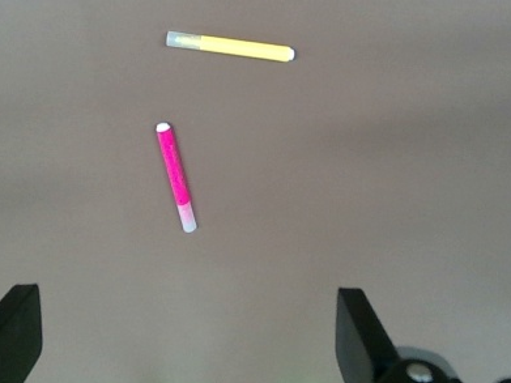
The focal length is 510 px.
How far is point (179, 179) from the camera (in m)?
0.575
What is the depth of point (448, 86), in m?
0.545
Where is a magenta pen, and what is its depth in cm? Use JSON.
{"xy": [167, 144], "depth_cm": 56.2}
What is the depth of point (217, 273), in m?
0.614
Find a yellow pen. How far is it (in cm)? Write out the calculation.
Position in the image: (177, 39)
Edge pixels: (166, 38), (294, 55)
Apparent size = sqrt((294 - 166)^2 + (55 - 38)^2) = 129 px
Actual size ≈ 13.5 cm
Distance = focal length * actual size / apparent size = 510 * 13.5 / 129 = 53.4 cm
